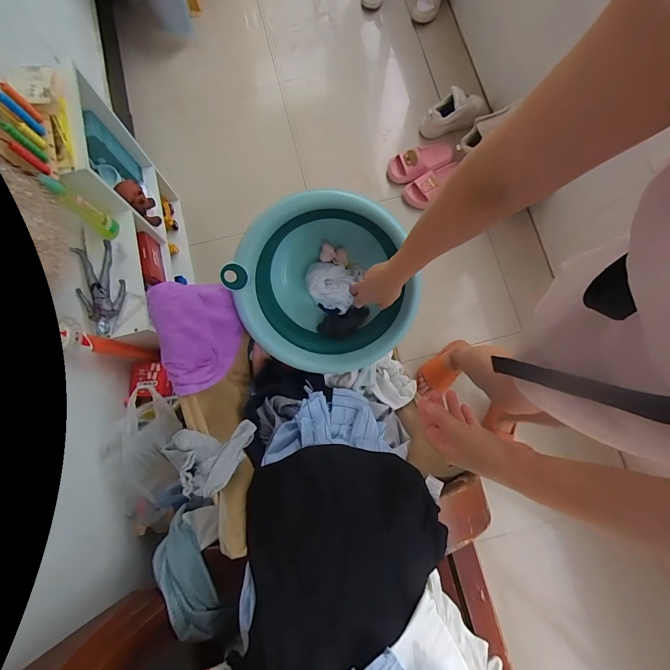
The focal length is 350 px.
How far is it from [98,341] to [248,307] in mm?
354

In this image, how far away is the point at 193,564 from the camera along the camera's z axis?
0.627 metres

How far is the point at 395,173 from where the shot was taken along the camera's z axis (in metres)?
1.287

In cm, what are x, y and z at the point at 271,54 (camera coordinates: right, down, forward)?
(-30.9, -137.0, 170.9)

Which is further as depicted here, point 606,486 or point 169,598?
point 169,598

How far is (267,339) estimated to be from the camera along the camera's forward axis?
29.53 inches

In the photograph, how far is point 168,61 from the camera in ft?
4.909

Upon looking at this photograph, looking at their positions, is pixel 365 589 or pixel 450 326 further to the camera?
pixel 450 326

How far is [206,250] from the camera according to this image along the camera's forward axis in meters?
1.255

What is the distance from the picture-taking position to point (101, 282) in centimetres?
81.3

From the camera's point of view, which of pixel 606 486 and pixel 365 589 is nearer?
pixel 606 486

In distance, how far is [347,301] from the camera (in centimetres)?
80.7

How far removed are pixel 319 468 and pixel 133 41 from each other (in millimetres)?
1814

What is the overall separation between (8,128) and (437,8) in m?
1.575

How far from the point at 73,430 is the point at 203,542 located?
417 millimetres

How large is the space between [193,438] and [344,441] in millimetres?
275

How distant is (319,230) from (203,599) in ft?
2.431

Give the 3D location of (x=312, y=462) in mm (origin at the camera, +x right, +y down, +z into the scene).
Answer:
(-38, 219, 601)

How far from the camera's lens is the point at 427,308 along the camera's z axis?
1.964 meters

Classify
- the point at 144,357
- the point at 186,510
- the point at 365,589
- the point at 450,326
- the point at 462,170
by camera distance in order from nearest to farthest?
the point at 462,170, the point at 365,589, the point at 186,510, the point at 144,357, the point at 450,326

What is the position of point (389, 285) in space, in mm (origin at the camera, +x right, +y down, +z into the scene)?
(91, -83, 589)

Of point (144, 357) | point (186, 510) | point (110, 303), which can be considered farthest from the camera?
point (144, 357)

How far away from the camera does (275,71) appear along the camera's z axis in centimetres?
182.0
